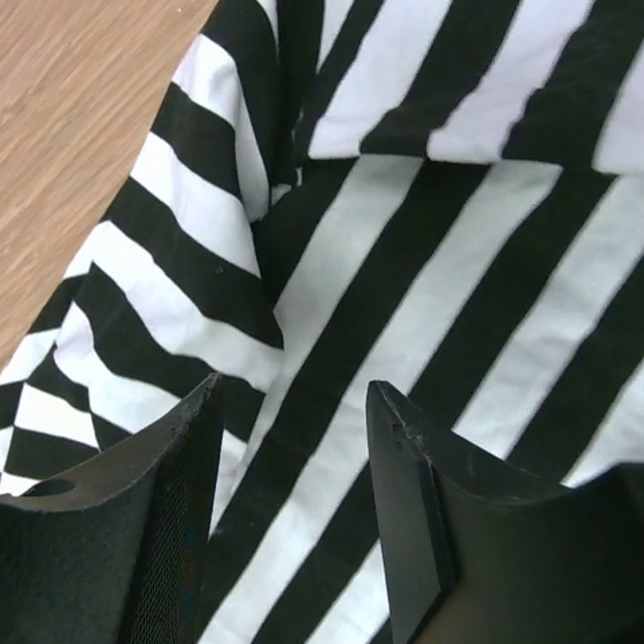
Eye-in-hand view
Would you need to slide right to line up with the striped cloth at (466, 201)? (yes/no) Yes
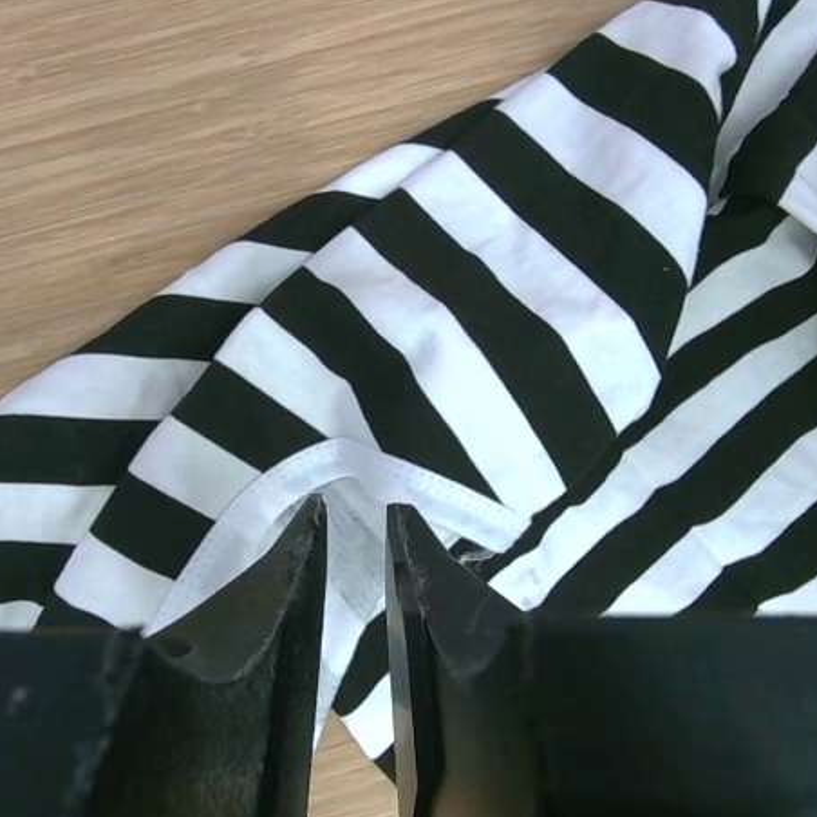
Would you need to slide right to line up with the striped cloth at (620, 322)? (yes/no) Yes
